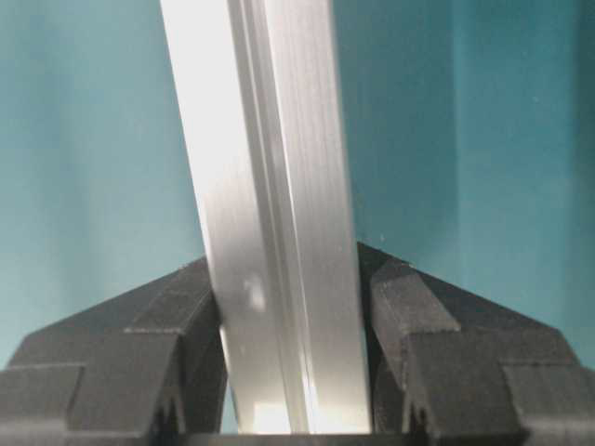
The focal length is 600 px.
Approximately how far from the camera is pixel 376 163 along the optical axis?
250 mm

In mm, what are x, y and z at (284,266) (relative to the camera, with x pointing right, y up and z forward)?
(-2, -7, 117)

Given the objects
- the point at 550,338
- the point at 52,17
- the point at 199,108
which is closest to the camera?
the point at 550,338

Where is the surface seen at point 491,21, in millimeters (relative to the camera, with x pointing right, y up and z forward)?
(75, 80, 230)

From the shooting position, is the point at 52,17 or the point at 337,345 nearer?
the point at 337,345

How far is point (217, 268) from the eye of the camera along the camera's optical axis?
4.52 inches

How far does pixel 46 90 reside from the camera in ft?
0.78

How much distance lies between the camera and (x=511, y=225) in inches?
10.18

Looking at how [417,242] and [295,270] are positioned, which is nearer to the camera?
[295,270]

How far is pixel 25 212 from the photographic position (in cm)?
25.4

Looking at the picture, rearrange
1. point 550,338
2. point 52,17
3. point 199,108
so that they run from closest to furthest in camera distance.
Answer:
1. point 550,338
2. point 199,108
3. point 52,17

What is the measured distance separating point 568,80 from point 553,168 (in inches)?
1.41

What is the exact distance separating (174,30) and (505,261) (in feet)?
0.66

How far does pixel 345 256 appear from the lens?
11.4 centimetres

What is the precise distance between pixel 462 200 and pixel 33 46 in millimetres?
182

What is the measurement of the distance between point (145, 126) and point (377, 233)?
106 mm

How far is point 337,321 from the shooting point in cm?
11.7

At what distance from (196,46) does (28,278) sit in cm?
19.4

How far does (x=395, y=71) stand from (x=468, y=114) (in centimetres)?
3.5

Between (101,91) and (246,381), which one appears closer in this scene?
(246,381)

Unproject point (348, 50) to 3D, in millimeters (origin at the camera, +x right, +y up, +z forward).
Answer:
(21, 70, 234)

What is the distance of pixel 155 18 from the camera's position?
0.23m

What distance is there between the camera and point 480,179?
0.827 feet
